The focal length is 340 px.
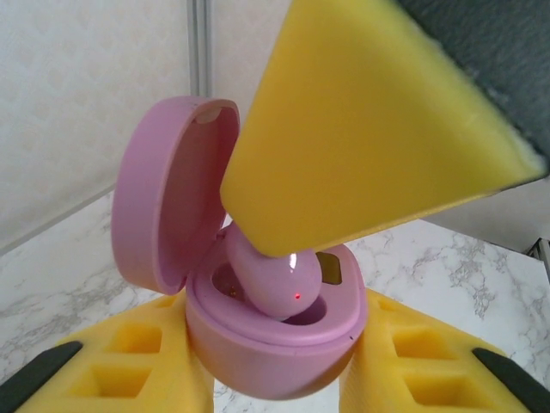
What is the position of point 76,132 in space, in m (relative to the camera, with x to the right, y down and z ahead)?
(-0.310, -0.116, 0.529)

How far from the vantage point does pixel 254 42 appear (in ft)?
2.194

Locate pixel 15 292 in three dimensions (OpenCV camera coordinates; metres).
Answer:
(-0.314, 0.106, 0.407)

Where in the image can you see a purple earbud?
(275, 280)

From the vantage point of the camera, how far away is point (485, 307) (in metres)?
0.462

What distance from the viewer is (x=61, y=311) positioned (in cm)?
39.4

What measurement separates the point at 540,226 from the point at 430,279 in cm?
27.7

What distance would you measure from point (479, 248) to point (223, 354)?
0.619 meters

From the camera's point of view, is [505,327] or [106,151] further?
[106,151]

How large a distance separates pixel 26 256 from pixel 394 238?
55.0 centimetres

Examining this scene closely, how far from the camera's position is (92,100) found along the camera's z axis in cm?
53.2

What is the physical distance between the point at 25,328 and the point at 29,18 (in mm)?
369

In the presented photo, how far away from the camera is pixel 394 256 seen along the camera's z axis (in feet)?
1.728

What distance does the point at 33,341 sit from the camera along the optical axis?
362 millimetres

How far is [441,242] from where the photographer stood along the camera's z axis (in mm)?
568

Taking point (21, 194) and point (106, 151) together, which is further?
point (106, 151)

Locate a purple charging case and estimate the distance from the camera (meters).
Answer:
[275, 344], 0.057 meters

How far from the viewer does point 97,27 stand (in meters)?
0.496

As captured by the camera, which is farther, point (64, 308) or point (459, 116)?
point (64, 308)
